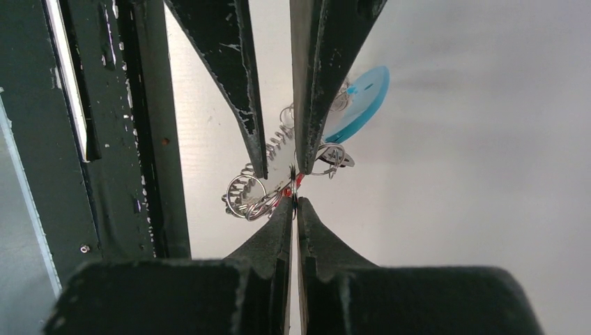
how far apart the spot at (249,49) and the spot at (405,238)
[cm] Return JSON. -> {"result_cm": 33.6}
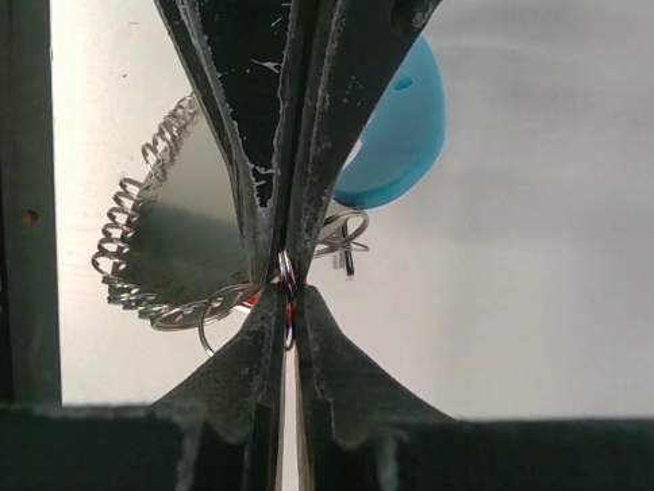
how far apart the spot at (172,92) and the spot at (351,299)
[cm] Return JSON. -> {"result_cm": 14.8}
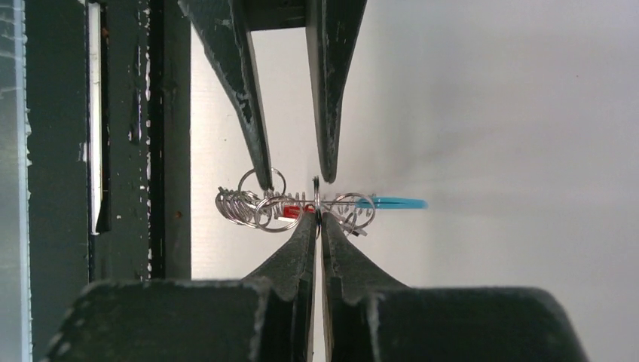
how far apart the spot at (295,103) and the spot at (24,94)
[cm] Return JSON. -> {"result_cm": 27.0}
